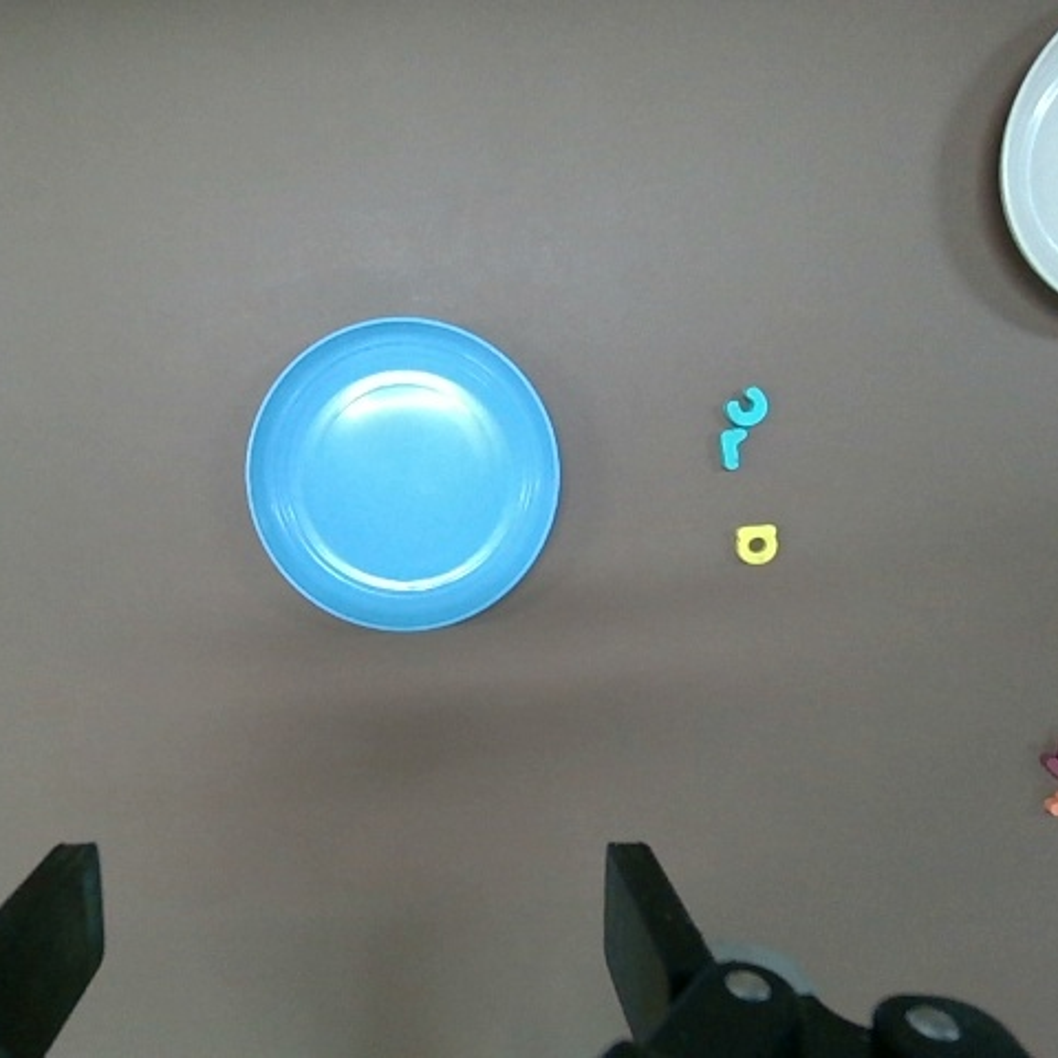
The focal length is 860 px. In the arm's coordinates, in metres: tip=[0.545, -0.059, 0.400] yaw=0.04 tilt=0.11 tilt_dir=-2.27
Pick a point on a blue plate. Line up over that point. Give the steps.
Blue plate: at (400, 450)
Going straight down, the gripper lands at: (441, 529)
Gap right in the image: about -0.027 m
Gap up in the image: about 0.051 m
Image right, in the arm's axes = (cos(yaw), sin(yaw)) = (cos(0.04), sin(0.04)) = (0.999, 0.040)
Image up, in the arm's axes = (-sin(yaw), cos(yaw)) = (-0.040, 0.999)
Move = gap right * image right + gap up * image up = -0.027 * (0.999, 0.040) + 0.051 * (-0.040, 0.999) = (-0.029, 0.050) m
New position = tip + move = (0.545, -0.059) + (-0.029, 0.050) = (0.516, -0.009) m
Length of the move = sqrt((-0.029)^2 + 0.050^2) = 0.058 m
Lined up before the move (within 0.02 m)? 0.058 >= 0.02, so no
